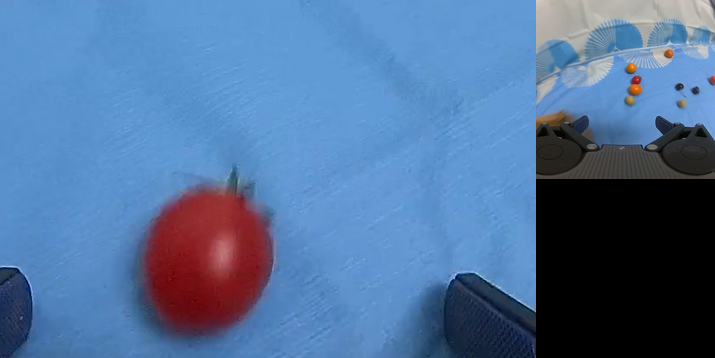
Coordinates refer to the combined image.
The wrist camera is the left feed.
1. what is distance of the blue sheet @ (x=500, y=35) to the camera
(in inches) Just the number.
7.9
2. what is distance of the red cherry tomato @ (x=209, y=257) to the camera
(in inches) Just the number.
5.3
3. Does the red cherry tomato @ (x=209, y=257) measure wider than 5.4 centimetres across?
Nope
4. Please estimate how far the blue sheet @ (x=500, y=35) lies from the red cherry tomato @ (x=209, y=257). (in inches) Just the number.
5.1
